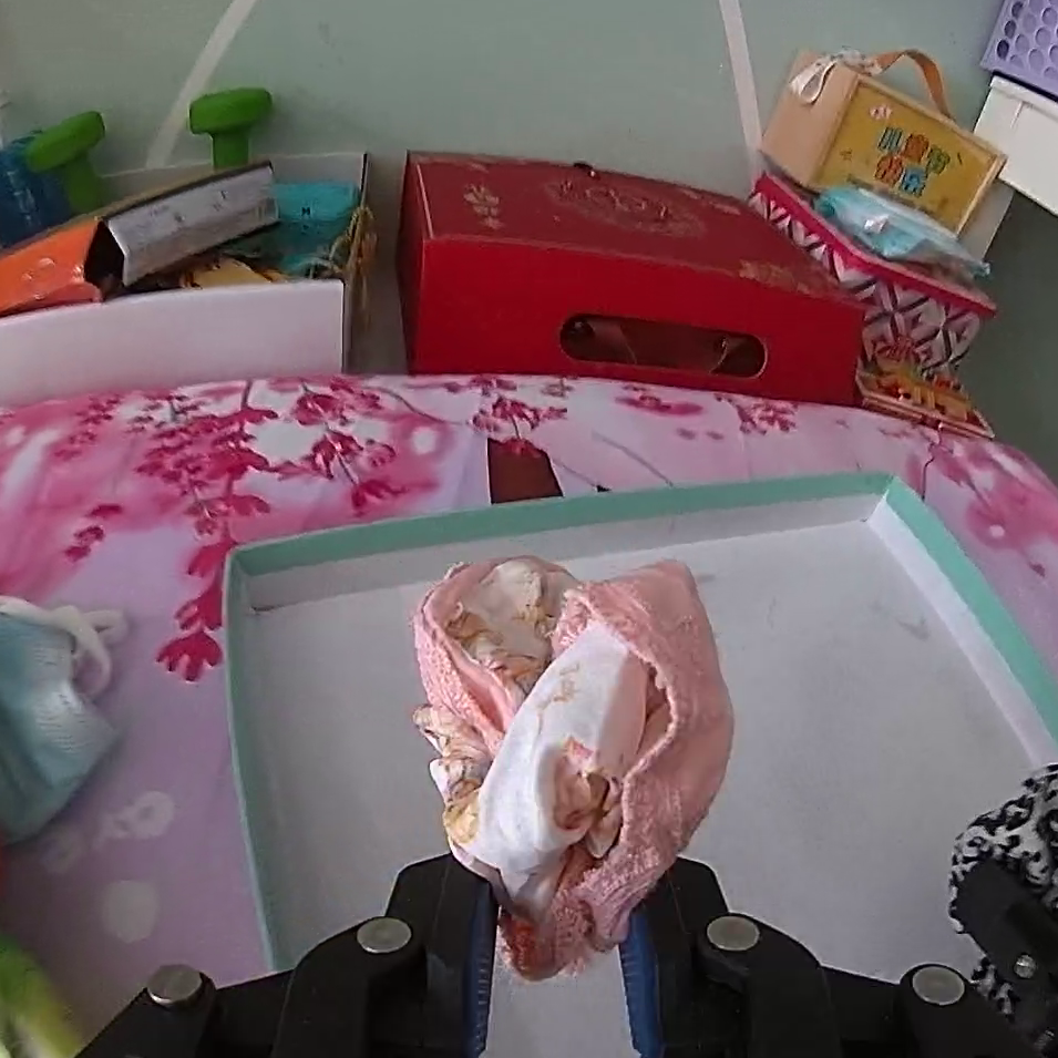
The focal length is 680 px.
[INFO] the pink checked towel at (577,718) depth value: 86 millimeters.
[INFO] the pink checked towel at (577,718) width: 44 millimeters.
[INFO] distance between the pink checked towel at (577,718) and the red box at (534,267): 365 millimeters.
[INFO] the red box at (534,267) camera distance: 368 millimeters.
